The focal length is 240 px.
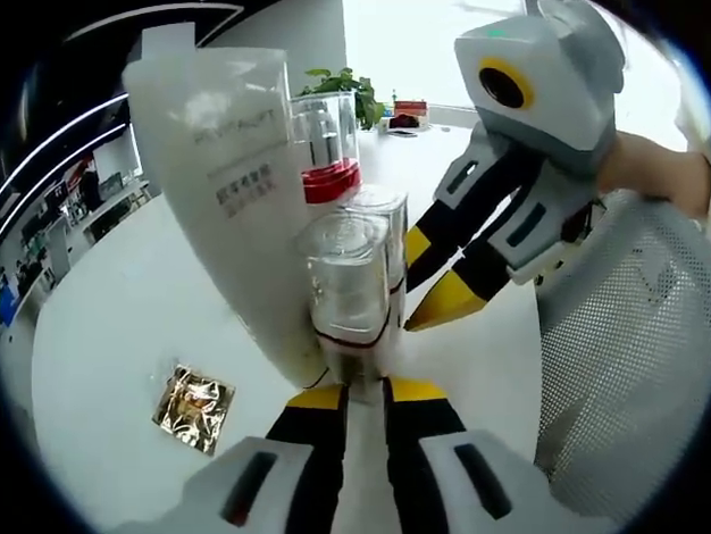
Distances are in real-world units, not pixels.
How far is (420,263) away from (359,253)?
8.0 cm

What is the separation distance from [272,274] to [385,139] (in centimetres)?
97.8

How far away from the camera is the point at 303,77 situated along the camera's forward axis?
6.296ft

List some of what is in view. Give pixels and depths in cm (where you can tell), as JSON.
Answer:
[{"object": "red-collared bottle", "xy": [327, 150], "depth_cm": 9.5}, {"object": "white mesh basket", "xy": [630, 372]}, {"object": "clear bottle", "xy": [375, 228]}, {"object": "white table", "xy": [97, 338]}, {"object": "white tube", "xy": [226, 190], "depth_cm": 5.6}, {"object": "gold foil sachet", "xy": [193, 408], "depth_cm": 13.1}]

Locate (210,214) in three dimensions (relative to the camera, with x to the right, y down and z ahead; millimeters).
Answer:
(-38, -14, 54)

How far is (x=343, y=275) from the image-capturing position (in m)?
0.070

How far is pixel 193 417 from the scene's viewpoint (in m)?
0.125

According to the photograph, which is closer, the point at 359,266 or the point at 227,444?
the point at 359,266

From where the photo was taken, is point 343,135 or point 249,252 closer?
point 249,252

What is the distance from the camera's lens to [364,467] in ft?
0.350

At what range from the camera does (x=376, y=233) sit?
7.3 centimetres

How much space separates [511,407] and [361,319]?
138mm

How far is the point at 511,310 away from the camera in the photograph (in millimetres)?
185

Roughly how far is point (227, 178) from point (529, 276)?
12.2cm

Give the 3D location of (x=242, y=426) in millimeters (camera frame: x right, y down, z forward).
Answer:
(-80, 111, 127)

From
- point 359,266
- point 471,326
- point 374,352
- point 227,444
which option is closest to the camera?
point 359,266

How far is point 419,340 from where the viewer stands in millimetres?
177

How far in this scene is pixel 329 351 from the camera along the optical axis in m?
0.096
